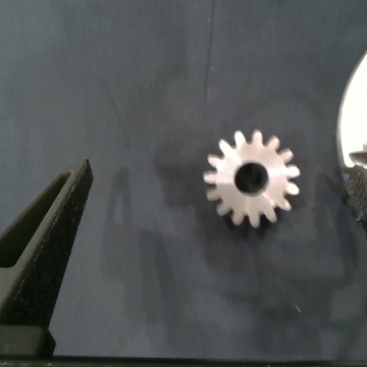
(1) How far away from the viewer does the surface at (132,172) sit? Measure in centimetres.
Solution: Roughly 17.4 cm from the viewpoint.
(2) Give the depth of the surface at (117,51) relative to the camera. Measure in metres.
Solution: The depth is 0.170 m.
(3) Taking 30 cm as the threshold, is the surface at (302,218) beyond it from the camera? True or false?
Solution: False.
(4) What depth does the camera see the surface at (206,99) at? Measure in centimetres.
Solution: Around 16.8 cm.
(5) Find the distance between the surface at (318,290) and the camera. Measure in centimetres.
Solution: Roughly 17.2 cm from the viewpoint.
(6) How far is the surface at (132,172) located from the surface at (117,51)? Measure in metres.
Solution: roughly 0.063 m
